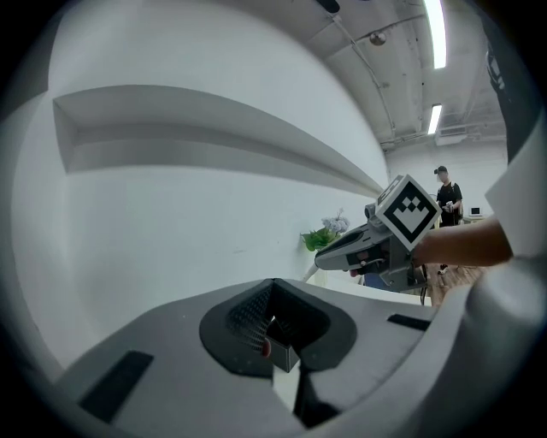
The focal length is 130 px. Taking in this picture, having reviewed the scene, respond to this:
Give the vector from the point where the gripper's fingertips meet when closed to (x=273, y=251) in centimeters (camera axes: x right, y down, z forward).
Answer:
(-0.4, 8.8, 41.1)

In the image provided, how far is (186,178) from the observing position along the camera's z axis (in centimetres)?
34.0

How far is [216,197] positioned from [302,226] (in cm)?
42.3

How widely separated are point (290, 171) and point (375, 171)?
1.45m

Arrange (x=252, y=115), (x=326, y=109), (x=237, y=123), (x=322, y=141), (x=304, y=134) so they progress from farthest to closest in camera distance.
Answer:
(x=326, y=109), (x=322, y=141), (x=304, y=134), (x=237, y=123), (x=252, y=115)

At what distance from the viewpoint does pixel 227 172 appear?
0.42 m

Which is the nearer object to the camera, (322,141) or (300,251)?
(322,141)

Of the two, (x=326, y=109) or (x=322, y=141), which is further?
(x=326, y=109)

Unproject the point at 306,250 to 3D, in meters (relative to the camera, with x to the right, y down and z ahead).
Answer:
(0.178, 0.174, 0.649)

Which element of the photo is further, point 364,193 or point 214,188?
point 364,193

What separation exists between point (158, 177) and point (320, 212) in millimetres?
773

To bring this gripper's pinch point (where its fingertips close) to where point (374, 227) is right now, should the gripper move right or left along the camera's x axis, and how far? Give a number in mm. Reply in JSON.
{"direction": "right", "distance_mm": 138}

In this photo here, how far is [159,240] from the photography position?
288 mm

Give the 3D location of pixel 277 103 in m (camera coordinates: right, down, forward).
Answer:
(0.018, -0.384, 0.355)

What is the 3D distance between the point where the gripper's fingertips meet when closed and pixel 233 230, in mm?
347

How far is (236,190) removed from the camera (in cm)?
43.9

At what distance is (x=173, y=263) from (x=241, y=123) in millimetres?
484

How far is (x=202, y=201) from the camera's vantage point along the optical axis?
369 mm

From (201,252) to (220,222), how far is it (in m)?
0.11

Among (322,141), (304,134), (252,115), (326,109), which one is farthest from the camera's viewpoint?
(326,109)

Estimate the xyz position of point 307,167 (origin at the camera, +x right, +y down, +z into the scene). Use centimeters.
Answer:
(19.9, -28.2, 69.0)

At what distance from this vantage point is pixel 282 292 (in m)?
0.09

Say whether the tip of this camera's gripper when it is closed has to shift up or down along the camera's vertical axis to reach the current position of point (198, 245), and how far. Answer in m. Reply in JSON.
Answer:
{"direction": "down", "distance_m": 0.034}

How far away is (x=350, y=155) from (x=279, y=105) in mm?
621

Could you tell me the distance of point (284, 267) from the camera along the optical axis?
55.2 cm

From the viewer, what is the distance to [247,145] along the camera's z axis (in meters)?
0.47

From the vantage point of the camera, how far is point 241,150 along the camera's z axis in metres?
0.45
